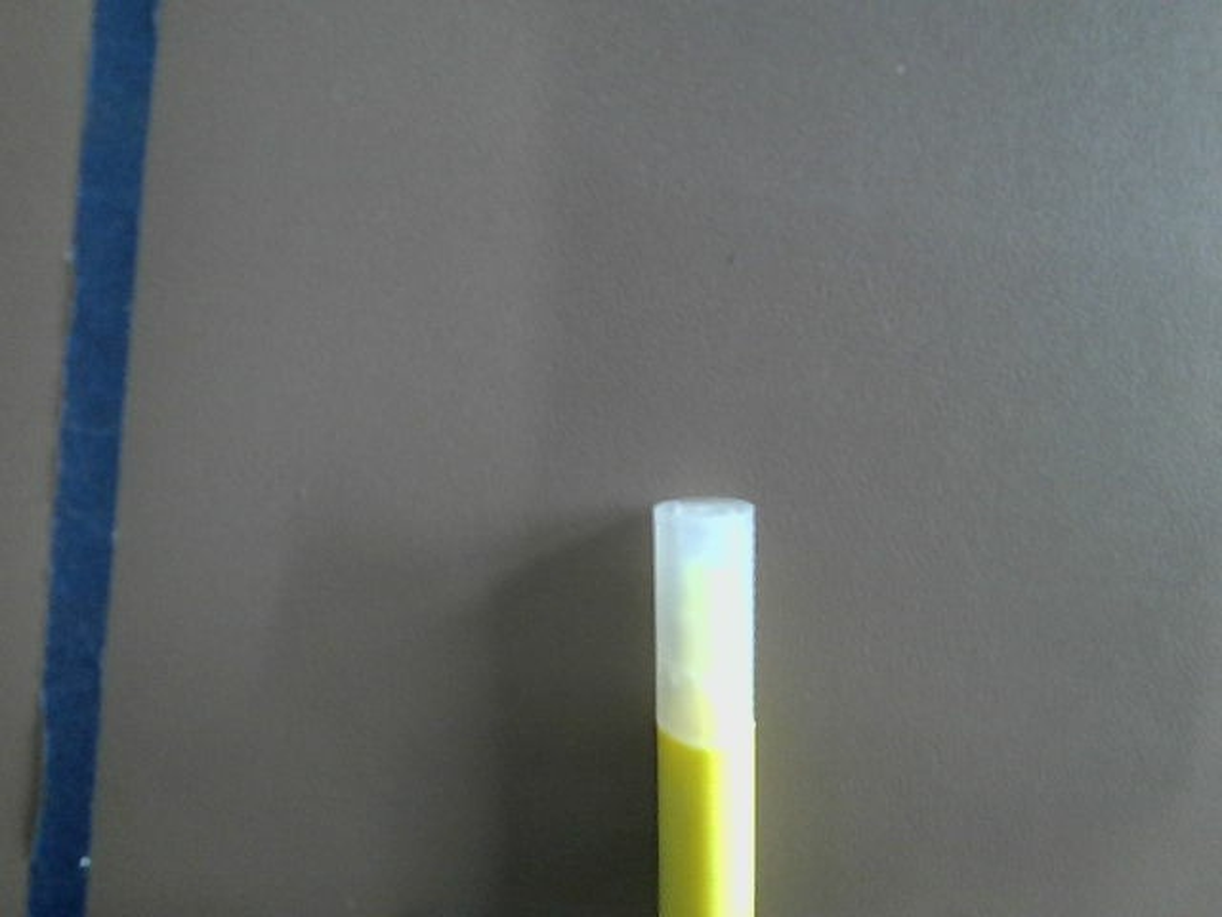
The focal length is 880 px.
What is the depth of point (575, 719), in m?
0.147
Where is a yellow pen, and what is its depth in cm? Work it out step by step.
Pixel: (701, 535)
Opposite edges: (657, 707), (753, 707)
Size in the image = 753 - 657 = 96 px
True size ≈ 1.5 cm
Depth = focal length · true size / size in the image = 880 · 1.5 / 96 = 13.8 cm
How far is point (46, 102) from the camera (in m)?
0.134
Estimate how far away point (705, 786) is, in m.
0.136
